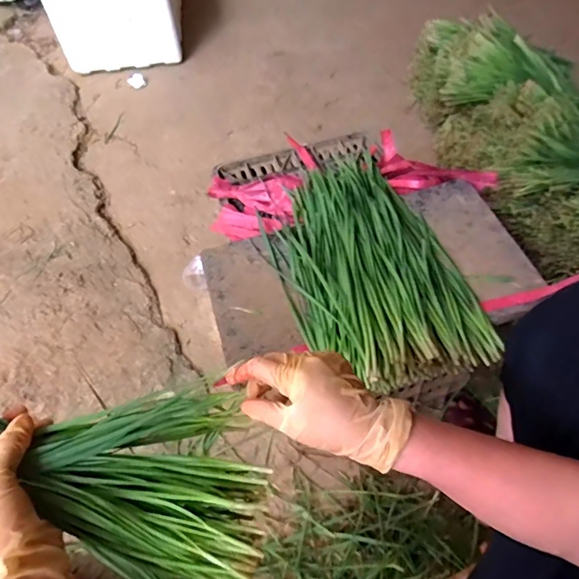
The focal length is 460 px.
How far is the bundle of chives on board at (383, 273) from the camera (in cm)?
67.0
